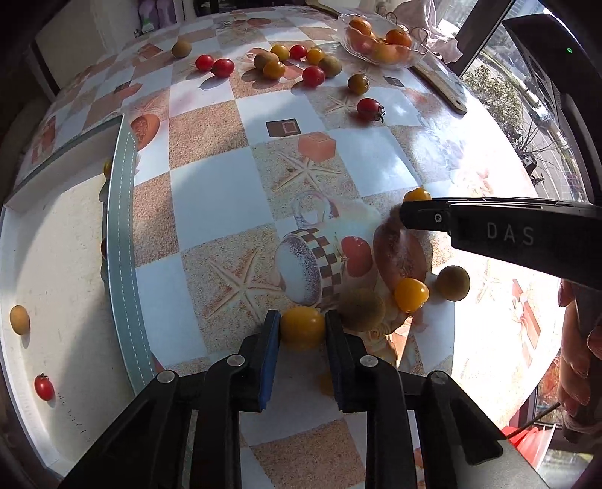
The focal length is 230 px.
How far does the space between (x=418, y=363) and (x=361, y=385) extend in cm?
9.1

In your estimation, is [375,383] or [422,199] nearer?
[375,383]

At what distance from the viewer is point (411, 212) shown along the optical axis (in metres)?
0.138

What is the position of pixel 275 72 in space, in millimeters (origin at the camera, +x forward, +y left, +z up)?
(171, 27, 178)

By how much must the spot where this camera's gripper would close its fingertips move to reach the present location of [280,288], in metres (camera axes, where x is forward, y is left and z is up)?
(0.005, 0.013, 0.016)

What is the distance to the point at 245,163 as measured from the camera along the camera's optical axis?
0.503ft

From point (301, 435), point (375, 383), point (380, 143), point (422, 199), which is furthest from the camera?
point (380, 143)

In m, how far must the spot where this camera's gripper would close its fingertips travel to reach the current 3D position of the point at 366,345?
0.044

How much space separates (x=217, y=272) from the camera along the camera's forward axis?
0.132m

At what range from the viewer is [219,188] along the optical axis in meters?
0.146

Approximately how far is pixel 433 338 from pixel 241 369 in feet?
0.435

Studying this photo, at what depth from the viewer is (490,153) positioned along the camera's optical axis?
0.669 ft

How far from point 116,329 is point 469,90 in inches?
20.13

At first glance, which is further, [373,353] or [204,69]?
[204,69]

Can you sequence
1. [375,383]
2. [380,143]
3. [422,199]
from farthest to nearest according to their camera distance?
[380,143], [422,199], [375,383]

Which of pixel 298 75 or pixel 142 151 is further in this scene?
pixel 298 75

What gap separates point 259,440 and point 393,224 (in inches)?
6.73

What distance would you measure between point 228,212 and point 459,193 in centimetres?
19.8

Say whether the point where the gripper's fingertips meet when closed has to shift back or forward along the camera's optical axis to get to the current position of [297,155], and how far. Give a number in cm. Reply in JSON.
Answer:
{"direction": "forward", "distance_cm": 2.9}

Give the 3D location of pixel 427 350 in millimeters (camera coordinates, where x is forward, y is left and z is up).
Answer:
(136, -87, -66)

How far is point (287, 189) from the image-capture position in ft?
0.497

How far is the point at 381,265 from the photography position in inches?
5.78

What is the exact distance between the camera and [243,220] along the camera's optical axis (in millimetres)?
143

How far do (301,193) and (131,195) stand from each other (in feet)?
0.419

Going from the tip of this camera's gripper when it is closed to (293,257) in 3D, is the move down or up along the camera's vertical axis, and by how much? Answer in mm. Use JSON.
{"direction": "up", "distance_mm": 35}

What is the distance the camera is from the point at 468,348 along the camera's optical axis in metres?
0.140

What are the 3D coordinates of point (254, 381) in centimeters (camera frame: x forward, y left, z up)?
(7.1, 1.7, -4.3)
